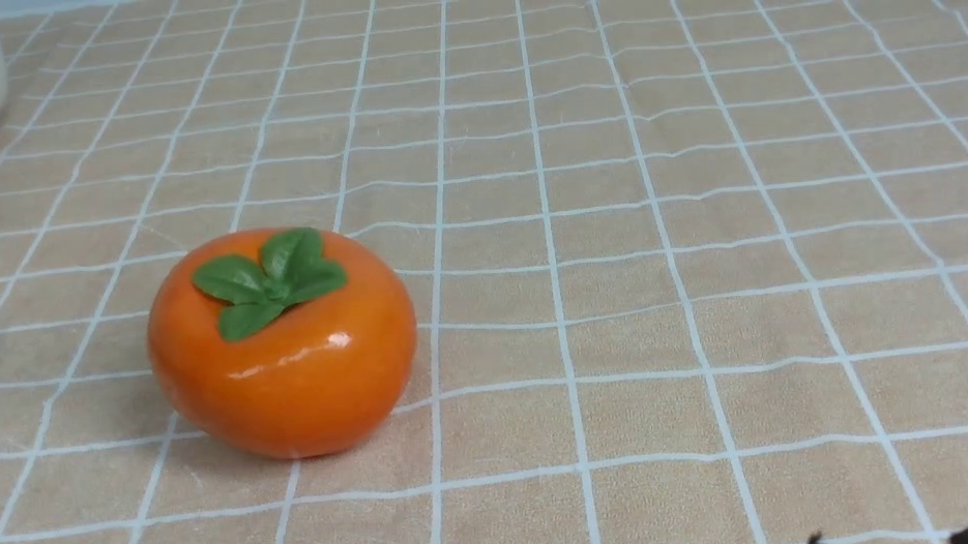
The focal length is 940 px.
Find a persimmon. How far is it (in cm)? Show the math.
Pixel: (284, 353)
Endpoints: (148, 343), (415, 343)
Span in the image = 415 - 148 = 267 px
Physical span ≈ 8.3 cm
Depth = focal length · physical span / span in the image = 940 · 8.3 / 267 = 29.2 cm
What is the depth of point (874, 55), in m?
0.51
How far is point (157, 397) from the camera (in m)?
0.35
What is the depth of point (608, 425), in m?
0.32
